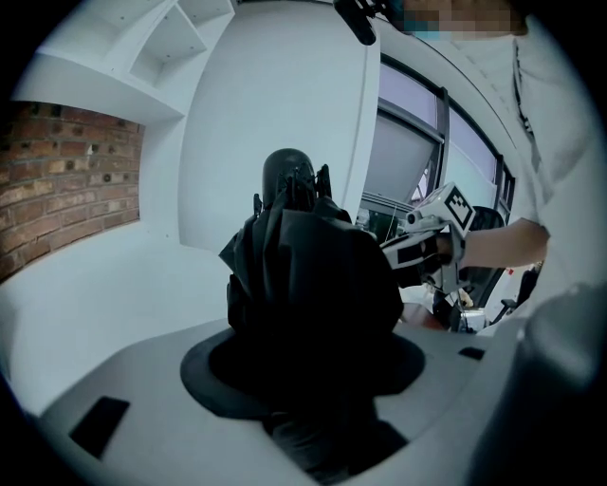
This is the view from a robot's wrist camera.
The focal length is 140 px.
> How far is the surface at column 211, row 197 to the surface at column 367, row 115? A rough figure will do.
105 centimeters.
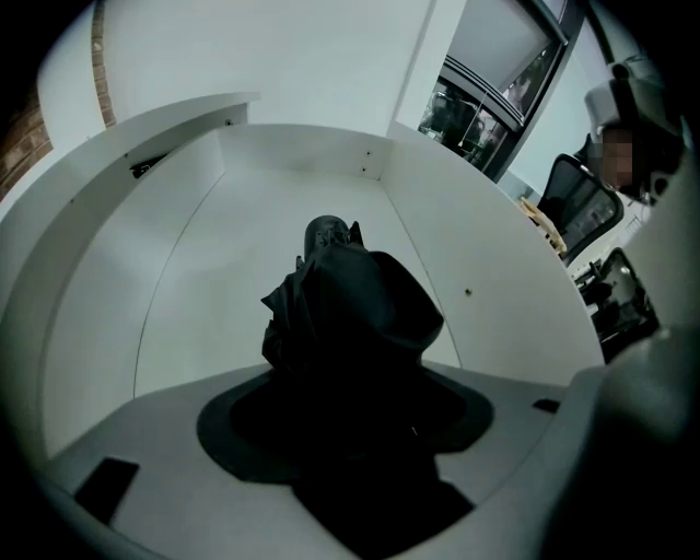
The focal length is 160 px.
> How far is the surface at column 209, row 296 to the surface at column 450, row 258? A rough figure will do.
22 centimeters.
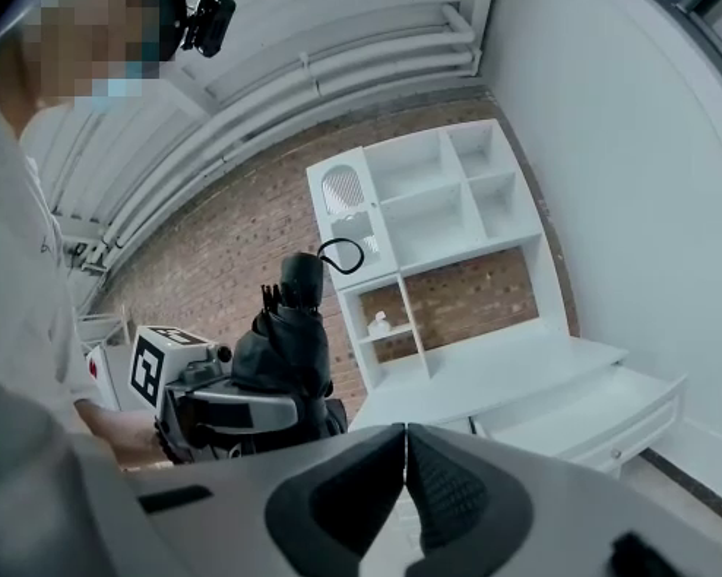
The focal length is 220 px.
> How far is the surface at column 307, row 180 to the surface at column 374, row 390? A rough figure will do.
141 centimeters.
